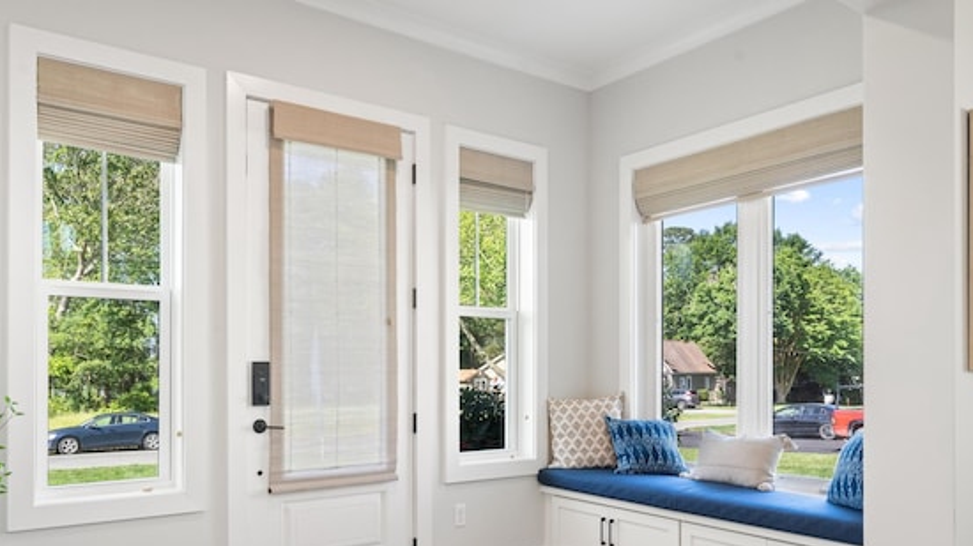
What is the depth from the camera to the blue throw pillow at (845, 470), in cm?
319.7
